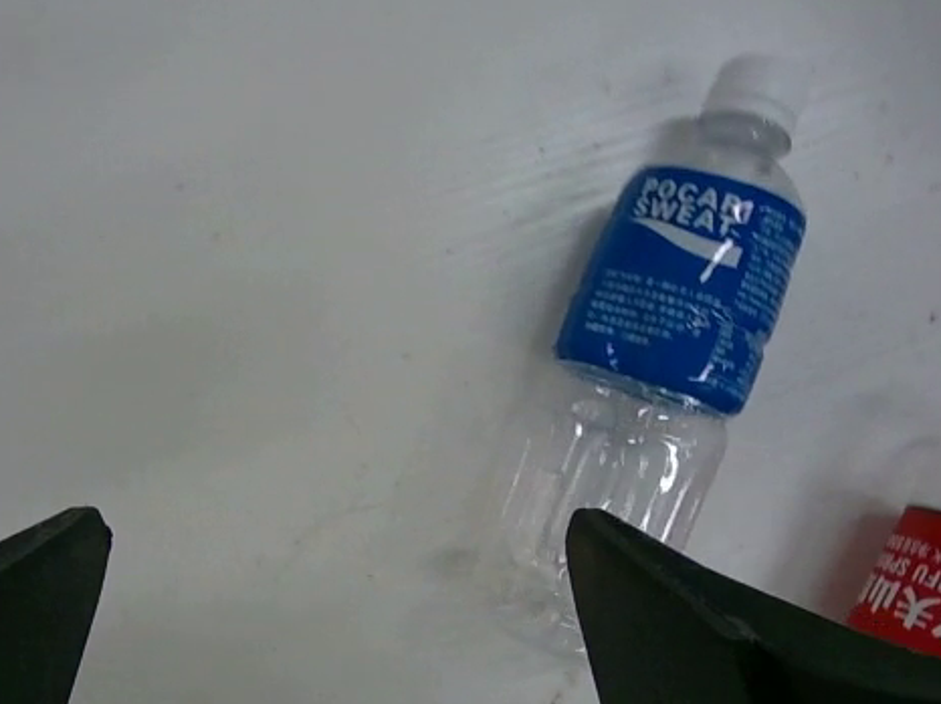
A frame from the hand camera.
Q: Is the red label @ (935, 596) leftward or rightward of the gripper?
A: right
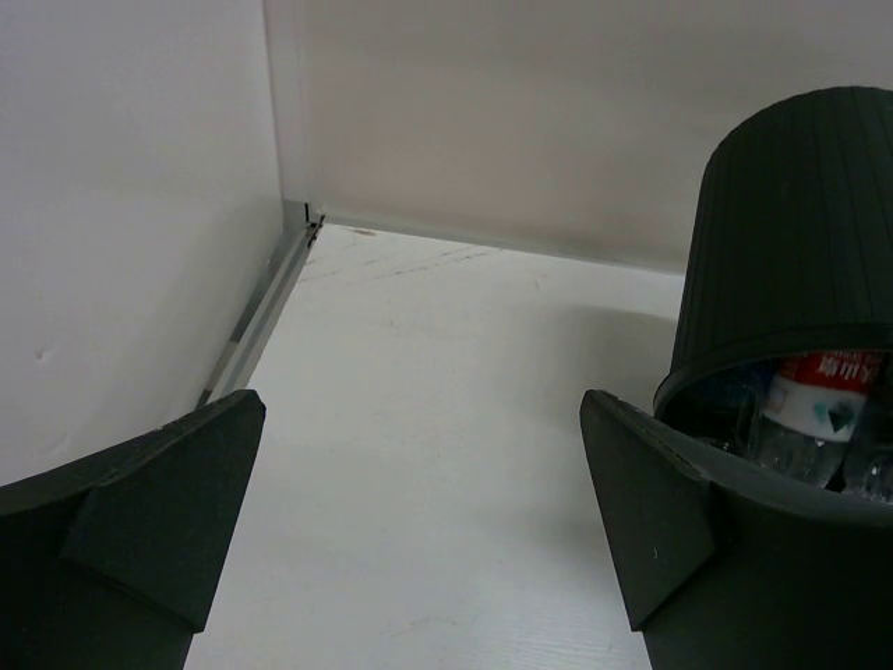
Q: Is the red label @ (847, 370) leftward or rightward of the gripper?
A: right
